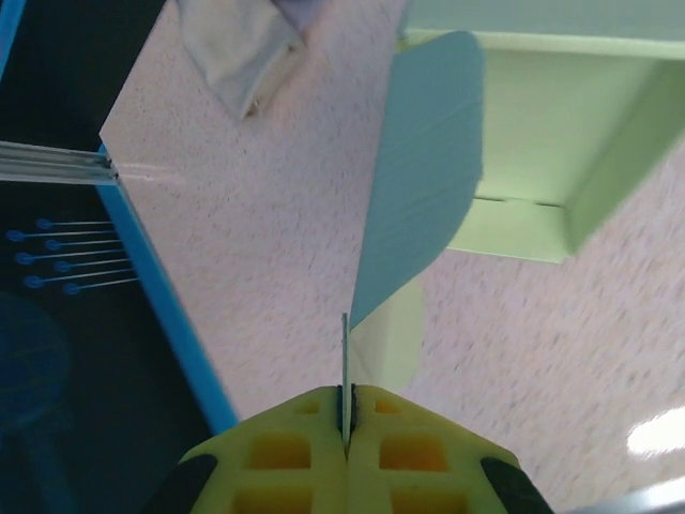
Would you say the spot at pixel [444, 395] sits under 30cm away from the camera? Answer yes or no. -> No.
Is the spot at pixel [131, 159] more than 33cm from where the picture was taken? Answer yes or no. -> Yes.
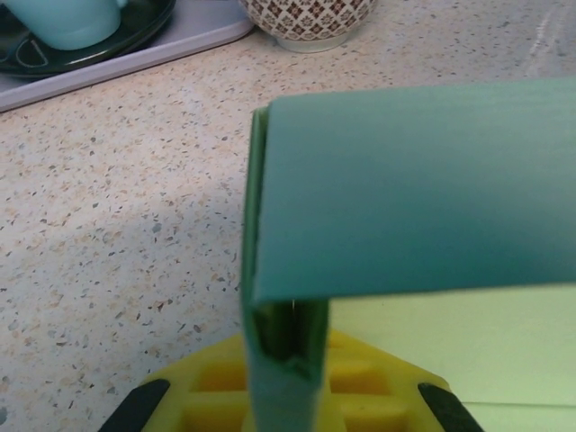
Would you say the spot at pixel [144, 355] sits under 26cm away from the camera? Answer yes or no. -> Yes.
Is the spot at pixel [311, 85] more than 30cm from where the picture was taken? Answer yes or no. -> No.
